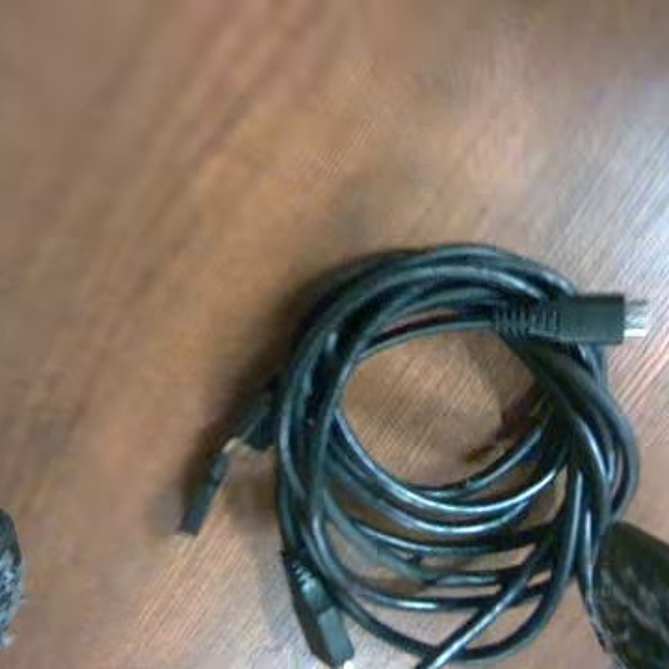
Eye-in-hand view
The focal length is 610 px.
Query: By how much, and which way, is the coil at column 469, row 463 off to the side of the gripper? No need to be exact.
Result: Right by 2 in
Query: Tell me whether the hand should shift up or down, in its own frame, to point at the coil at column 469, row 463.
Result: Down
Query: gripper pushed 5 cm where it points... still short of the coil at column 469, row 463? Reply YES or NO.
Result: YES
